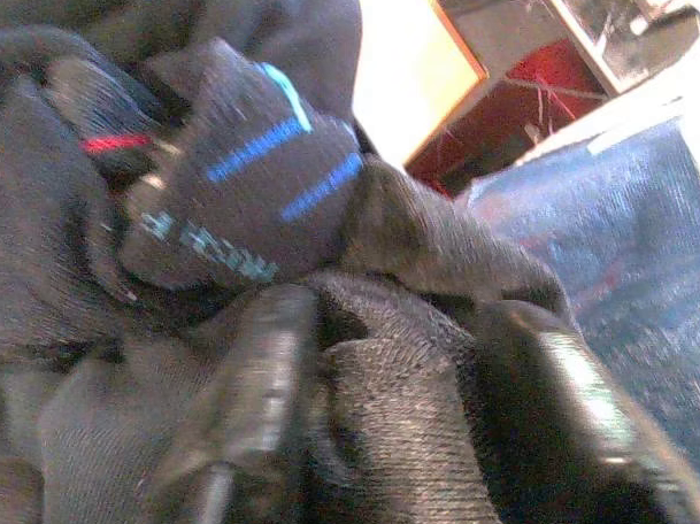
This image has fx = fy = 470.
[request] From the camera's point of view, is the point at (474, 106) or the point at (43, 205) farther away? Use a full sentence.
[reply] Looking at the point at (43, 205) and the point at (474, 106), the one further back is the point at (474, 106).
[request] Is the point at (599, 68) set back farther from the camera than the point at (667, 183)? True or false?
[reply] true
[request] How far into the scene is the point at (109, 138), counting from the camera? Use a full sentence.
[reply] Seen from the camera, the point at (109, 138) lies at a depth of 104 millimetres.
